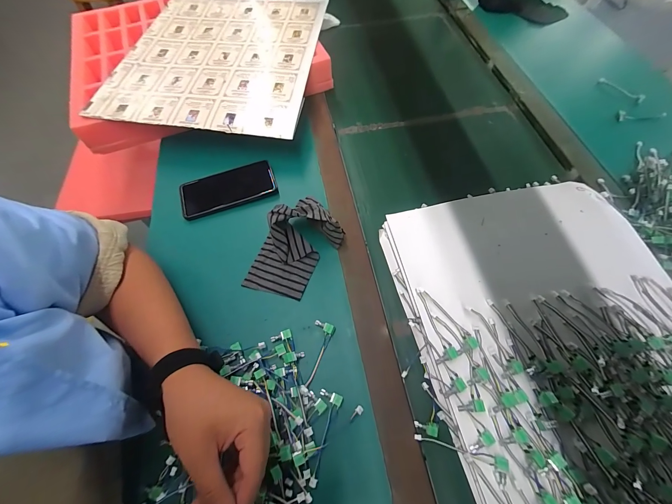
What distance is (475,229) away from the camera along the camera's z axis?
43.6 centimetres

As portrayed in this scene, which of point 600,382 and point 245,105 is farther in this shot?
point 245,105

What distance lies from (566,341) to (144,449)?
519 millimetres

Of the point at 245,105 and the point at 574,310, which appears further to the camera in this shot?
the point at 245,105

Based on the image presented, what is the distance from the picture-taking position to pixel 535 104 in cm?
64.3

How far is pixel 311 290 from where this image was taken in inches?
17.40

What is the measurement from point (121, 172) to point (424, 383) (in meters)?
1.006

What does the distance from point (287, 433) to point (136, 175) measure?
0.904 m

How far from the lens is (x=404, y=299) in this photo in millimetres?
439

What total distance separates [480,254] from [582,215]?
7.44 inches

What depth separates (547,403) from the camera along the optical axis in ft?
1.056

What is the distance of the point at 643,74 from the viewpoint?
2.311ft

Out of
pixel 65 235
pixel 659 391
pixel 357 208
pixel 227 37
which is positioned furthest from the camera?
pixel 227 37

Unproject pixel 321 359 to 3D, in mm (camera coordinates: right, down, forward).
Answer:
(-20, 142, 390)

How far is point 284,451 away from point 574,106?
0.951m

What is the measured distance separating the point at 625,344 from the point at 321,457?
0.384 metres

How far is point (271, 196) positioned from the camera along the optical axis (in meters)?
0.521

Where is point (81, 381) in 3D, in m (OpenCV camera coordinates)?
(-0.217, 0.110, 0.253)

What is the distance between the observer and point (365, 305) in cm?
43.3

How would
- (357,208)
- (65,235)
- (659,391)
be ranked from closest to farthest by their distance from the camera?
(65,235)
(659,391)
(357,208)

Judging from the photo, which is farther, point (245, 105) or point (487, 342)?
point (245, 105)

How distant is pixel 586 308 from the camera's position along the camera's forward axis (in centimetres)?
37.8

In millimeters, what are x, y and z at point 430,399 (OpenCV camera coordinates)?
(120, 187, 375)
